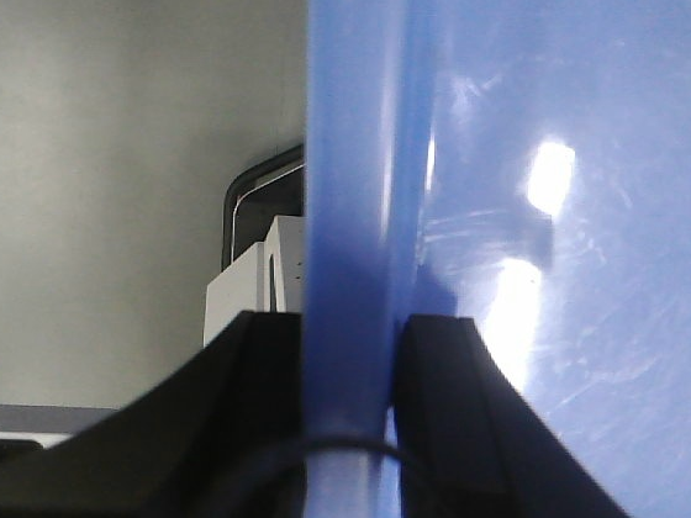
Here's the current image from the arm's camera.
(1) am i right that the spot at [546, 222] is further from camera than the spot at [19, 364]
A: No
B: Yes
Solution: A: No
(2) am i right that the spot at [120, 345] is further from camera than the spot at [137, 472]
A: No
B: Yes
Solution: B: Yes
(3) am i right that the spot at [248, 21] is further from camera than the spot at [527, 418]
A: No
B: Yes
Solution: B: Yes
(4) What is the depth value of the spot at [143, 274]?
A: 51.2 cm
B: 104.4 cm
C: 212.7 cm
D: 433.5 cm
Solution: B: 104.4 cm
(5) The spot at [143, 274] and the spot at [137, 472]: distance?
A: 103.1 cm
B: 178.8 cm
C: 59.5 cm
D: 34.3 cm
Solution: A: 103.1 cm
